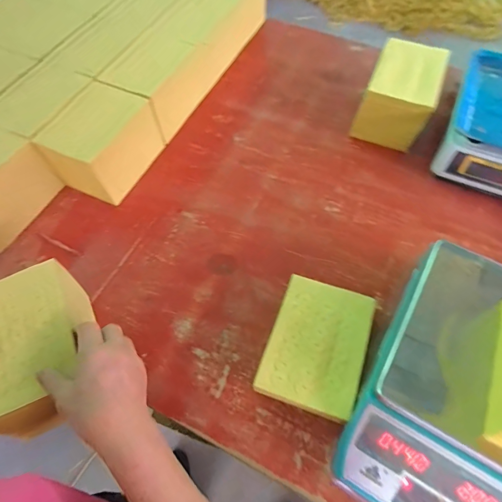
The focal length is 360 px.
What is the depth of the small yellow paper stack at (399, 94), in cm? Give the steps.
Edges: (422, 43), (380, 146)
Physical size ≈ 20.9 cm
Size in the image = √((422 - 380)² + (146 - 43)²) = 111 px
Depth = focal length · physical size / size in the image = 360 · 20.9 / 111 = 67.8 cm
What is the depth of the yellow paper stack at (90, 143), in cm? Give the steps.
Edges: (63, 182), (147, 101)
Physical size ≈ 20.6 cm
Size in the image = √((147 - 63)² + (182 - 101)²) = 117 px
Depth = focal length · physical size / size in the image = 360 · 20.6 / 117 = 63.4 cm
